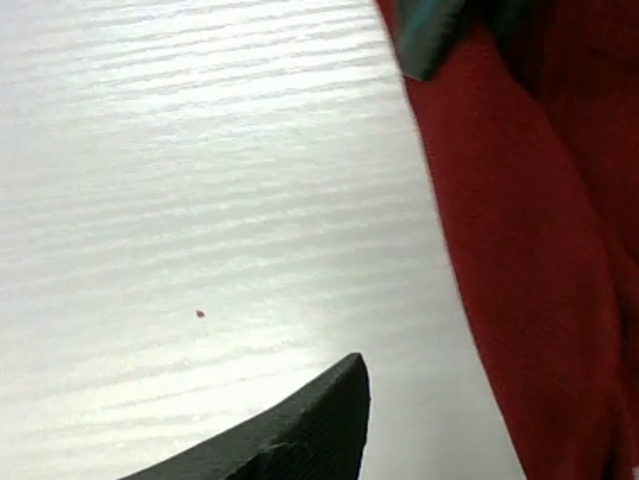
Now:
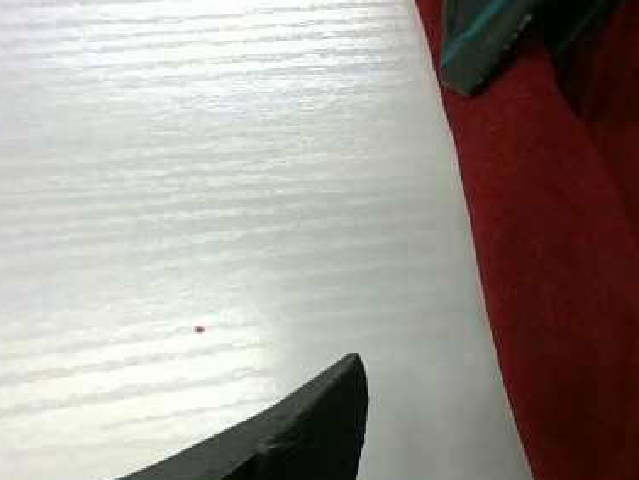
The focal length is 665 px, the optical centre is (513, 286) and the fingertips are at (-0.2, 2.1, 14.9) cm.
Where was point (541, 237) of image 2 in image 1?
[498, 209]
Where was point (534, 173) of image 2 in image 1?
[487, 149]
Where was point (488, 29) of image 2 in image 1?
[429, 16]
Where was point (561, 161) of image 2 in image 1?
[516, 135]
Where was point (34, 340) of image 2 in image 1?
[56, 334]
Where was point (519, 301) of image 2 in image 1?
[482, 270]
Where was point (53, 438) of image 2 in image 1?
[77, 431]
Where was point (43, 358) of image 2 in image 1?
[65, 354]
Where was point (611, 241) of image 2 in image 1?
[570, 209]
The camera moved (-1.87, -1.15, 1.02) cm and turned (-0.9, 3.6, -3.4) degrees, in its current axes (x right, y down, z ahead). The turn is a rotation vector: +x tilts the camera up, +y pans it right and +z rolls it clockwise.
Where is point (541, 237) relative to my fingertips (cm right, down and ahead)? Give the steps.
Same point in image 1: (498, 209)
Lens distortion: small
Corrected for the turn = (498, 209) rotated by (0.9, -3.6, 3.4) degrees = (461, 196)
Shift in x = 461 - 541 = -80 px
Pixels from centre = 461 - 513 = -52 px
Depth = (focal length * move right - pixels from centre * move ahead) / shift = (665 * (-1.87) - (-52) * 1.02) / (-80) = (-1243.55 - (-53.04)) / (-80) = -1190.51 / (-80) = 14.9 cm
Right of the camera = (x - centre x) * depth / focal length = (541 - 513) * 14.9 / 665 = 0.6 cm
Down from the camera = (y - centre y) * depth / focal length = (237 - 286) * 14.9 / 665 = -1.1 cm
From the fingertips = (right, down, depth) - fingertips = (0.6, -1.1, 14.9) - (-0.2, 2.1, 14.9) = (0.8, -3.2, 0.0) cm
If I closed now, would that point be between the fingertips? no
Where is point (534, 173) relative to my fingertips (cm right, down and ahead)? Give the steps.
Same point in image 1: (487, 149)
Lens distortion: small
Corrected for the turn = (487, 149) rotated by (0.9, -3.6, 3.4) degrees = (453, 135)
Shift in x = 453 - 534 = -81 px
Pixels from centre = 453 - 513 = -60 px
Depth = (focal length * move right - pixels from centre * move ahead) / shift = (665 * (-1.87) - (-60) * 1.02) / (-81) = (-1243.55 - (-61.2)) / (-81) = -1182.35 / (-81) = 14.6 cm
Right of the camera = (x - centre x) * depth / focal length = (534 - 513) * 14.6 / 665 = 0.5 cm
Down from the camera = (y - centre y) * depth / focal length = (173 - 286) * 14.6 / 665 = -2.5 cm
From the fingertips = (right, down, depth) - fingertips = (0.5, -2.5, 14.6) - (-0.2, 2.1, 14.9) = (0.7, -4.6, -0.3) cm
If I closed now, would that point be between the fingertips? no
